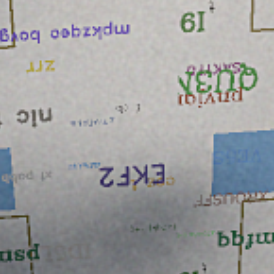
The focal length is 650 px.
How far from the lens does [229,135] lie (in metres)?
0.148

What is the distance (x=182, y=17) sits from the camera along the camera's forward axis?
0.137 metres

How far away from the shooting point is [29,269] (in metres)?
0.152

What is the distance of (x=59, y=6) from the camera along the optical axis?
0.132m
